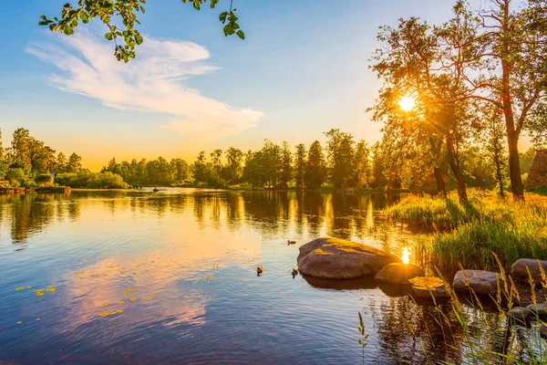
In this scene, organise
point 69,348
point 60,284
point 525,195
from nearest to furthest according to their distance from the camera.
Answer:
point 69,348 < point 60,284 < point 525,195

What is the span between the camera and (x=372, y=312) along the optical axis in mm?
9969

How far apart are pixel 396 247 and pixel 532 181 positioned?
47.4 meters

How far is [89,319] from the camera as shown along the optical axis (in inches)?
367

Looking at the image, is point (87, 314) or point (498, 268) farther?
point (498, 268)

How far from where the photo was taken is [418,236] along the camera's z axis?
21781 mm

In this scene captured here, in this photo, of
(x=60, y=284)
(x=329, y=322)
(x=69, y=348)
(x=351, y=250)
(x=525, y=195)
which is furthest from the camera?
(x=525, y=195)

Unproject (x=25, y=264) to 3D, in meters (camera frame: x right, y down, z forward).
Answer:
(-11.54, 3.79, 15.19)

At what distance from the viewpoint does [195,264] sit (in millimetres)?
15703

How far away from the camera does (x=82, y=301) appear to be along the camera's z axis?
10672 millimetres

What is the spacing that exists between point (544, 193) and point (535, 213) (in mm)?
38171

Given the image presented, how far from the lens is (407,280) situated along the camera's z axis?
12578mm

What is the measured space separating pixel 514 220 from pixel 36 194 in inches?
3207

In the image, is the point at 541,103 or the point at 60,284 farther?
the point at 541,103

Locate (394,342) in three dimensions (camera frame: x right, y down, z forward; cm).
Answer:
(299, 396, 809)

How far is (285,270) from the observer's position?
584 inches

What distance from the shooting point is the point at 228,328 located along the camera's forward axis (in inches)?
349

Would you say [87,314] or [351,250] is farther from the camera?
[351,250]

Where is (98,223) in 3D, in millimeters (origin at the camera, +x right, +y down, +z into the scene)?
(-15593, 3605, 29047)

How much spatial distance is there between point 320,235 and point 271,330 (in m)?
15.3

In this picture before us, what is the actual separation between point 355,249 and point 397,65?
1816 cm

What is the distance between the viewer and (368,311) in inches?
395

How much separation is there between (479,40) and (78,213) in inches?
1517
